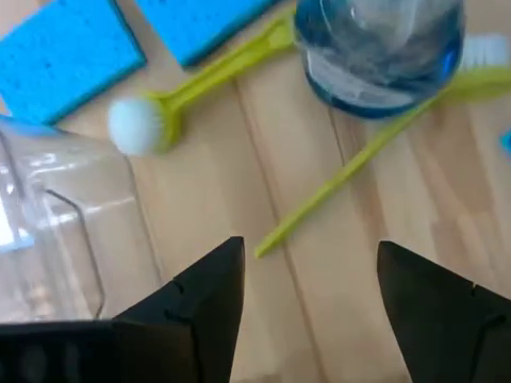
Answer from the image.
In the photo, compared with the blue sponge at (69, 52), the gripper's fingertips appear lower.
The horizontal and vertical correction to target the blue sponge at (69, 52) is 0.15 metres left and 0.07 metres up.
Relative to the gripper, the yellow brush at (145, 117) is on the left.
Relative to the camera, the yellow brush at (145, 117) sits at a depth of 0.22 metres.
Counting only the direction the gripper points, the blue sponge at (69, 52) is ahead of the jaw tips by 0.15 metres.
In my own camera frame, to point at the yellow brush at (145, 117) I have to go up.
